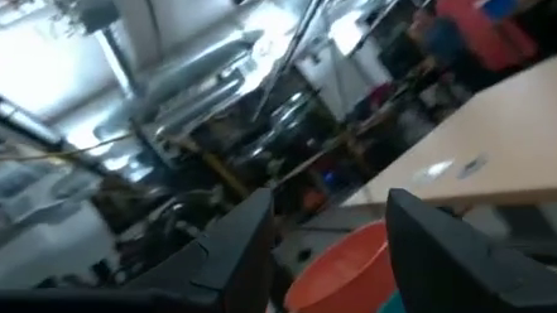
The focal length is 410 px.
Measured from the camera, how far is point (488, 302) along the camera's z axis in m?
0.06

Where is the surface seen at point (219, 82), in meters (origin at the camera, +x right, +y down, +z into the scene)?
(-0.773, -0.975, 5.363)

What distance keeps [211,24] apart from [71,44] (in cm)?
156.6

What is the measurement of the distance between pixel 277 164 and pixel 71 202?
8.040 ft

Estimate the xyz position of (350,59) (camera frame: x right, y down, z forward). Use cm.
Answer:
(95.1, -127.4, 529.5)

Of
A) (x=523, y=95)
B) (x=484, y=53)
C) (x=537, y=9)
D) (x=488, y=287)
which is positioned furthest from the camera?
(x=484, y=53)

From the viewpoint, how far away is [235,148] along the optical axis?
17.940 feet

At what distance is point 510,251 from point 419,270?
0.02 metres

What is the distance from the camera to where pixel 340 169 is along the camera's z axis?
17.798ft

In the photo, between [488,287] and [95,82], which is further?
[95,82]

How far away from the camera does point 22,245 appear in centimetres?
444.1

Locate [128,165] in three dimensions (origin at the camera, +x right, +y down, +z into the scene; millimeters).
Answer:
(-1694, 101, 4696)

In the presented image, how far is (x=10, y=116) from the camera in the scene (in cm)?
244.1

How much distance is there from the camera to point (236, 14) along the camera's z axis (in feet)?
14.57

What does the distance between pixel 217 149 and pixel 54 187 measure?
75.71 inches

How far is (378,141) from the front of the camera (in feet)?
17.02

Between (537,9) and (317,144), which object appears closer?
(537,9)

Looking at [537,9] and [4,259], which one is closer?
[537,9]

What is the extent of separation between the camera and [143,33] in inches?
147.10

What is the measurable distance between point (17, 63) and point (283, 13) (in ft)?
9.72

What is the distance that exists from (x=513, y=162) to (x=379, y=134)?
4.55 m

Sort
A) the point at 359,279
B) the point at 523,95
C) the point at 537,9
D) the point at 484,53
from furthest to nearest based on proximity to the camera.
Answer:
the point at 484,53 → the point at 537,9 → the point at 523,95 → the point at 359,279

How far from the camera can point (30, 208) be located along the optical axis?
450.7 centimetres
